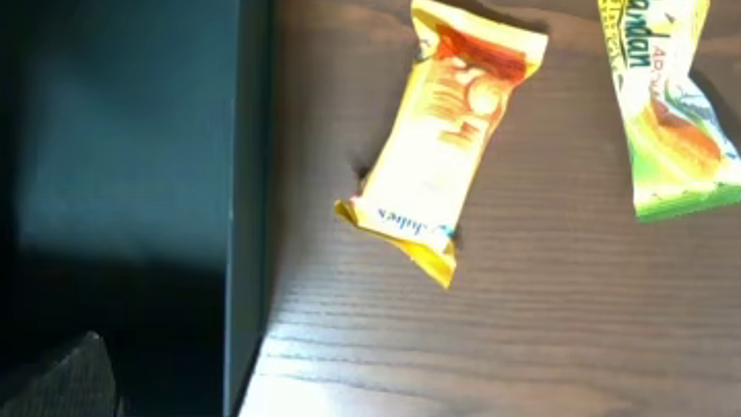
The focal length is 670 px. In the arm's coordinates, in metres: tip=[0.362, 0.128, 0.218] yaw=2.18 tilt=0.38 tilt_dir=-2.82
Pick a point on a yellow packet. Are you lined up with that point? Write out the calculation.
Yellow packet: at (481, 56)
Where the gripper would land: (378, 188)
Offset right in the picture ≈ 0.046 m
Offset up in the picture ≈ 0.058 m
Picture right, in the arm's axes = (cos(yaw), sin(yaw)) = (cos(2.18), sin(2.18)) = (-0.572, 0.820)
Picture up, in the arm's axes = (-sin(yaw), cos(yaw)) = (-0.820, -0.572)
Move = offset right × picture right + offset up × picture up = 0.046 × (-0.572, 0.820) + 0.058 × (-0.820, -0.572) = (-0.074, 0.005) m
New position = tip + move = (0.362, 0.128) + (-0.074, 0.005) = (0.288, 0.133) m
Distance to move = √((-0.074)² + 0.005²) = 0.074 m
Lined up (within 0.02 m)? 0.074 ≥ 0.02, so no
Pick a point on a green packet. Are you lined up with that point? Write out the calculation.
Green packet: at (692, 178)
Where the gripper would land: (378, 188)
Offset right in the picture ≈ 0.145 m
Offset up in the picture ≈ 0.003 m
Picture right, in the arm's axes = (cos(yaw), sin(yaw)) = (cos(2.18), sin(2.18)) = (-0.572, 0.820)
Picture up, in the arm's axes = (-sin(yaw), cos(yaw)) = (-0.820, -0.572)
Move = offset right × picture right + offset up × picture up = 0.145 × (-0.572, 0.820) + 0.003 × (-0.820, -0.572) = (-0.085, 0.117) m
New position = tip + move = (0.362, 0.128) + (-0.085, 0.117) = (0.277, 0.245) m
Distance to move = √((-0.085)² + 0.117²) = 0.145 m
Lined up (within 0.02 m)? 0.145 ≥ 0.02, so no
